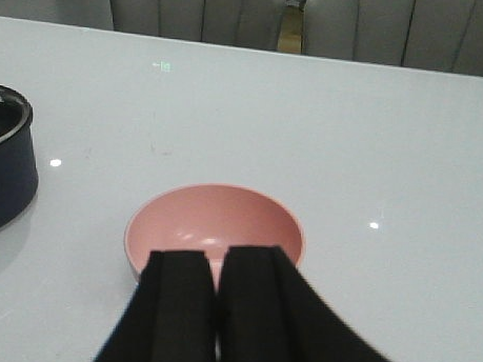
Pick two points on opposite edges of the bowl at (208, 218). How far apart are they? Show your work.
Actual size ≈ 13.3 cm
Opposite edges: (125, 234), (302, 234)
Size in pixels = 302 - 125 = 177 px
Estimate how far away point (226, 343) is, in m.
0.09
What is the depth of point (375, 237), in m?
0.48
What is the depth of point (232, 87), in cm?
77.5
